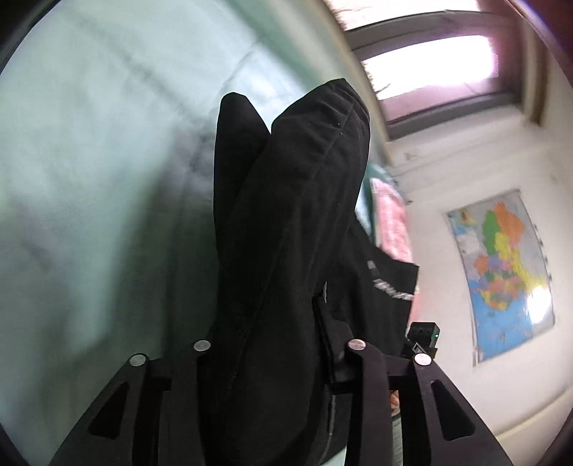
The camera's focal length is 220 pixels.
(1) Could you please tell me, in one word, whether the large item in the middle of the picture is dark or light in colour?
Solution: Dark
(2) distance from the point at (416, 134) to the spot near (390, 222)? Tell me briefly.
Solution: It comes to 61.5 centimeters.
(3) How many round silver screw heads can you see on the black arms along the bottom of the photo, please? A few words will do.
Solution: Four screw heads
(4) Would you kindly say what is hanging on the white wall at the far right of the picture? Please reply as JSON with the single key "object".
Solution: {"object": "colourful map"}
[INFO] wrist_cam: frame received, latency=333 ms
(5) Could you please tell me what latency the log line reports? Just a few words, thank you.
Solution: 333 ms
